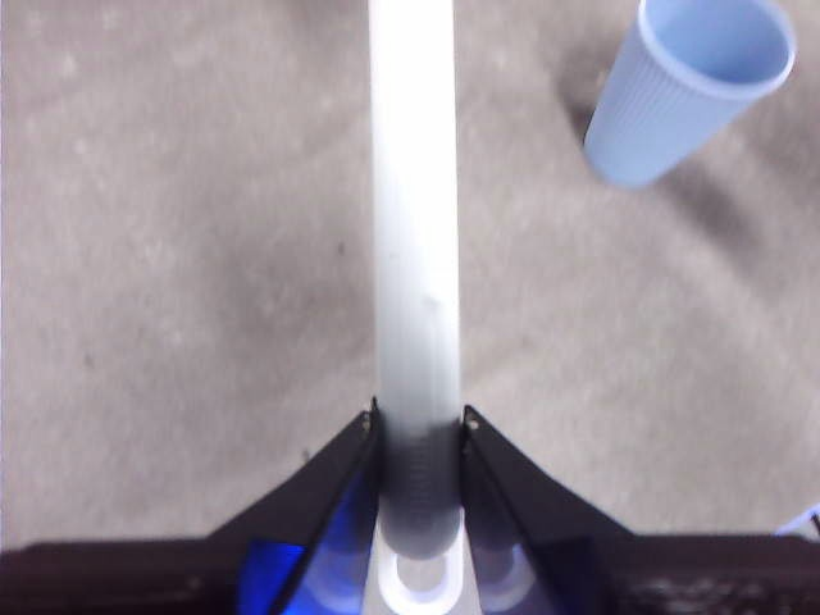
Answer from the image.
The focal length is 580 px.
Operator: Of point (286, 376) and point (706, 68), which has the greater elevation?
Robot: Point (706, 68)
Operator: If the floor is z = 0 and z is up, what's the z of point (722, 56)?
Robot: 75 mm
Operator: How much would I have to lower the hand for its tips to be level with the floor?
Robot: 191 mm
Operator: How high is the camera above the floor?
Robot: 316 mm
